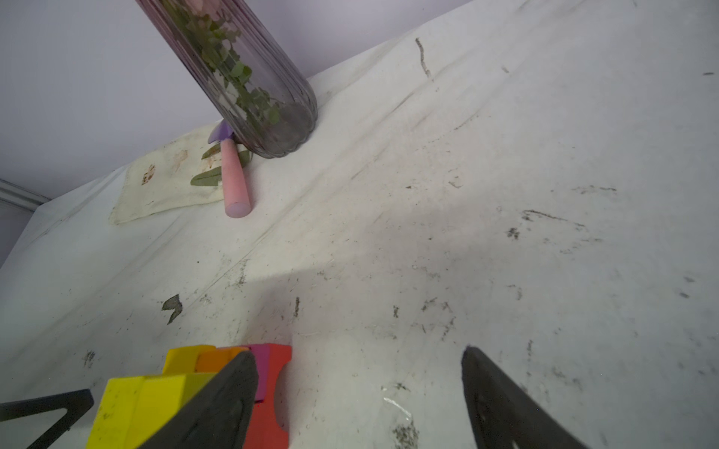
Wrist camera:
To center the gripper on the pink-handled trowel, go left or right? left
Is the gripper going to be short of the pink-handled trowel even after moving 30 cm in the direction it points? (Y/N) N.
